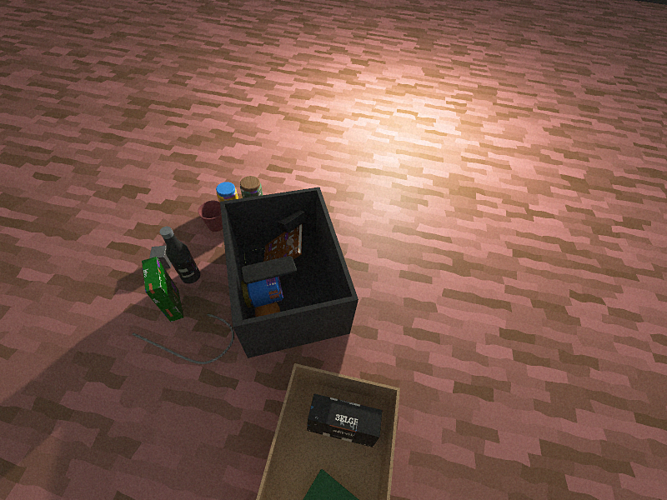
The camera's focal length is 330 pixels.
[request] Work out how far the cup at pixel <211, 212> is from the camera's viewpoint. Answer in centimetres. Roughly is fine.
[reply] Roughly 119 centimetres.
[request] What distance separates the jar at pixel <262, 292> from the cup at pixel <211, 212>? Answer in centimetres. Roughly is fine.
[reply] The distance is about 46 centimetres.
[request] Quick one: depth of the box at pixel <344, 420>? Answer in centimetres. Roughly is fine.
[reply] Roughly 77 centimetres.
[request] Which is the far one, the surface at <175, 29> or the jar at pixel <262, 292>?
[reply] The surface at <175, 29> is deeper.
[request] What's the length of the vector from the box at pixel <344, 420> to the surface at <305, 273>? Answer in centimetres. Roughly is fine.
[reply] Estimated: 47 centimetres.
[request] What is the true 3D distance from the surface at <563, 301> to the surface at <273, 272>? Answer in centimetres. Roughly is fine.
[reply] About 94 centimetres.
[request] I'd like to know which is nearer the camera: the surface at <221, 304> or the surface at <428, 125>.
[reply] The surface at <221, 304> is nearer.
